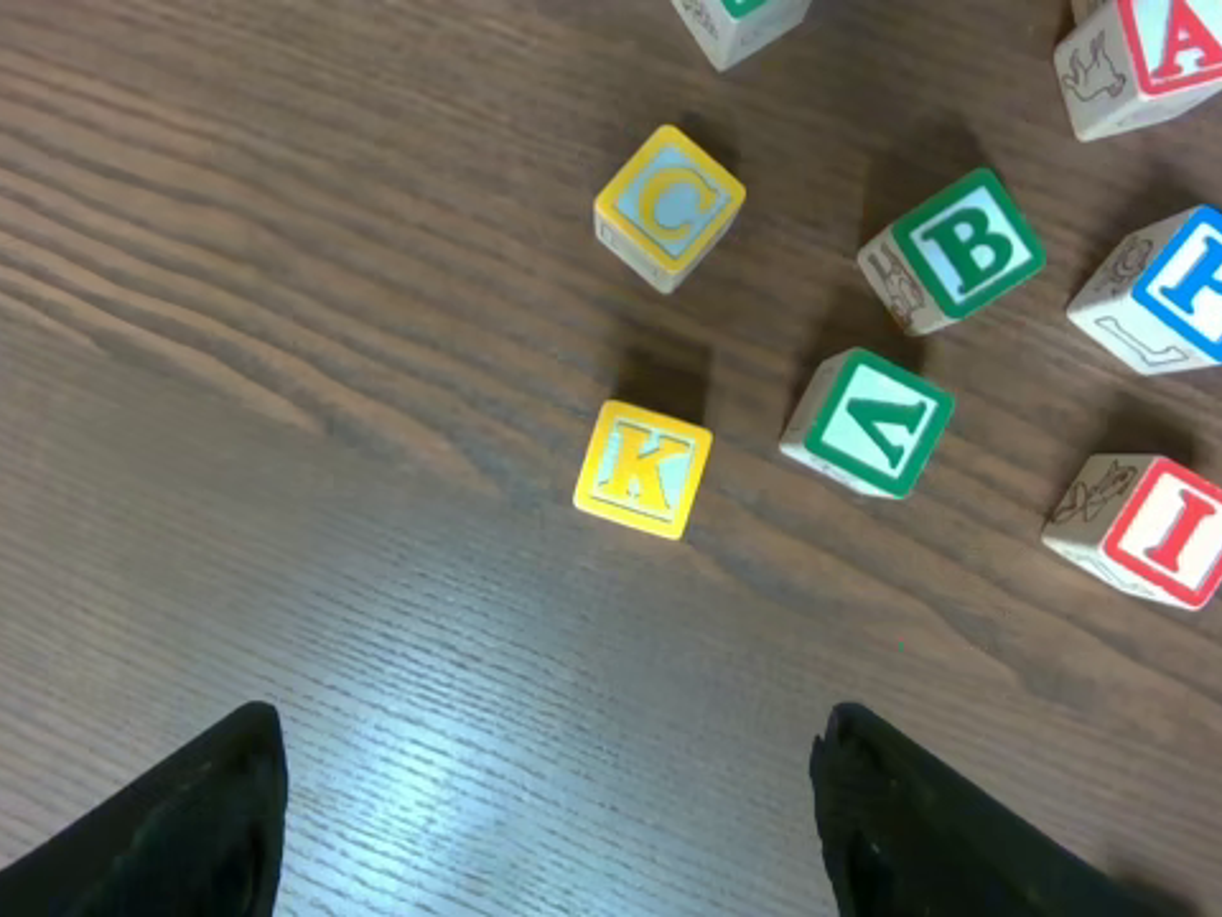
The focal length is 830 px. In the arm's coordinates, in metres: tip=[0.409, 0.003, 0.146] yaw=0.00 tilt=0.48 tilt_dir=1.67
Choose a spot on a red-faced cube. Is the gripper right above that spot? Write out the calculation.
Red-faced cube: pixel (1151, 526)
Where the gripper would land: (566, 584)
Gap right in the image ≈ 0.148 m
Gap up in the image ≈ 0.022 m
Image right, in the arm's axes = (cos(yaw), sin(yaw)) = (cos(0.00), sin(0.00)) = (1.000, 0.000)
Image up, in the arm's axes = (-sin(yaw), cos(yaw)) = (0.000, 1.000)
Move = gap right × image right + gap up × image up = 0.148 × (1.000, 0.000) + 0.022 × (0.000, 1.000) = (0.148, 0.022) m
New position = tip + move = (0.409, 0.003) + (0.148, 0.022) = (0.557, 0.025) m
Distance to move = √(0.148² + 0.022²) = 0.150 m
Lined up (within 0.02 m)? 0.150 ≥ 0.02, so no
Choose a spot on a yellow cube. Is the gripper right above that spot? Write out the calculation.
Yellow cube: pixel (647, 447)
Where the gripper would land: (566, 584)
Gap right in the image ≈ 0.021 m
Gap up in the image ≈ 0.041 m
Image right, in the arm's axes = (cos(yaw), sin(yaw)) = (cos(0.00), sin(0.00)) = (1.000, 0.000)
Image up, in the arm's axes = (-sin(yaw), cos(yaw)) = (0.000, 1.000)
Move = gap right × image right + gap up × image up = 0.021 × (1.000, 0.000) + 0.041 × (0.000, 1.000) = (0.021, 0.041) m
New position = tip + move = (0.409, 0.003) + (0.021, 0.041) = (0.430, 0.044) m
Distance to move = √(0.021² + 0.041²) = 0.046 m
Lined up (within 0.02 m)? 0.046 ≥ 0.02, so no
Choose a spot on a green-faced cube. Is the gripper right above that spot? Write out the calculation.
Green-faced cube: pixel (958, 253)
Where the gripper would land: (566, 584)
Gap right in the image ≈ 0.100 m
Gap up in the image ≈ 0.091 m
Image right, in the arm's axes = (cos(yaw), sin(yaw)) = (cos(0.00), sin(0.00)) = (1.000, 0.000)
Image up, in the arm's axes = (-sin(yaw), cos(yaw)) = (0.000, 1.000)
Move = gap right × image right + gap up × image up = 0.100 × (1.000, 0.000) + 0.091 × (0.000, 1.000) = (0.100, 0.091) m
New position = tip + move = (0.409, 0.003) + (0.100, 0.091) = (0.509, 0.094) m
Distance to move = √(0.100² + 0.091²) = 0.135 m
Lined up (within 0.02 m)? 0.135 ≥ 0.02, so no
